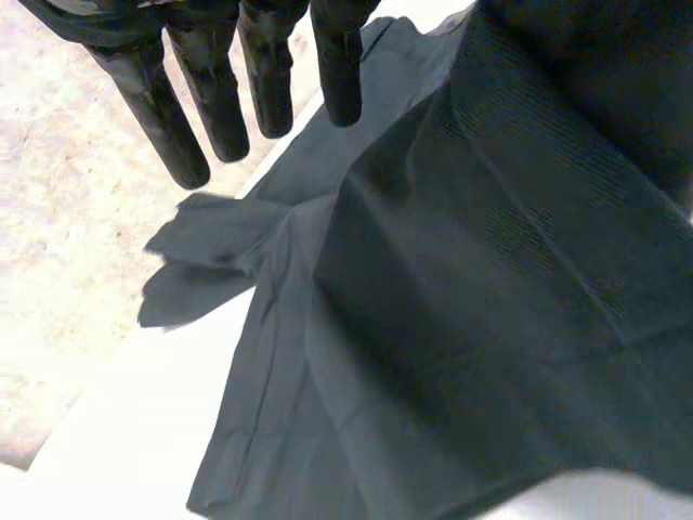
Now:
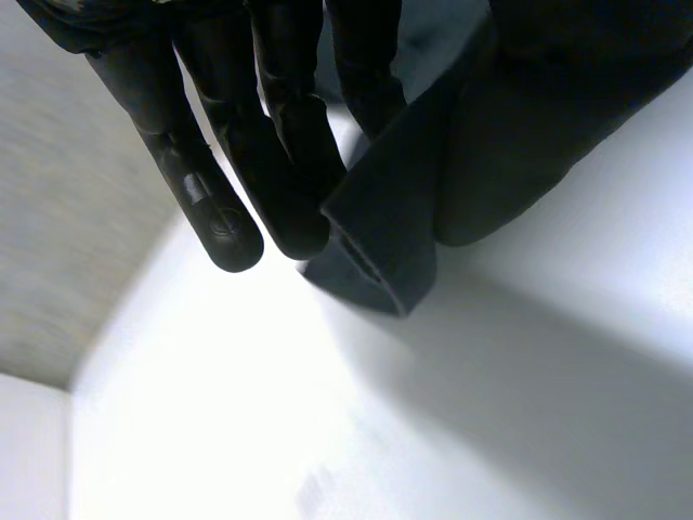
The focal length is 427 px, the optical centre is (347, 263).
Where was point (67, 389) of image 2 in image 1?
[25, 469]
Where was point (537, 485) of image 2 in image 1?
out of view
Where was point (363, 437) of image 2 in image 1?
out of view
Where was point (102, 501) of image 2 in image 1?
out of view
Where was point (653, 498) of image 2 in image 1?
out of view
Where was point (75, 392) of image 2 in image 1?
[30, 475]
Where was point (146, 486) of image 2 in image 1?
out of view
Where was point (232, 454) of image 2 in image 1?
out of view
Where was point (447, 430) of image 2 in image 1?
out of view
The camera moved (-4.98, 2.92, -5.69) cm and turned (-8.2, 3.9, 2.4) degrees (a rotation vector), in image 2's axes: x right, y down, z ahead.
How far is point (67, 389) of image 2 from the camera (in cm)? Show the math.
Match in image 1: (25, 469)
Lens distortion: small
Without the rotation = (25, 469) rotated by (8.2, -3.9, -2.4) degrees = (6, 420)
Disparity in x = 6 - 67 = -61 px
Pixels from centre = 6 - 347 = -341 px
Depth = (focal length × move right - pixels from centre × move ahead) / disparity = (427 × (-4.98) - (-341) × (-5.69)) / (-61) = (-2126.46 - 1940.29) / (-61) = -4066.75 / (-61) = 66.7 cm
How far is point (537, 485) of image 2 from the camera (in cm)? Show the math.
Match in image 1: out of view, so can't triangulate
Estimated depth ≈ 17.3 cm
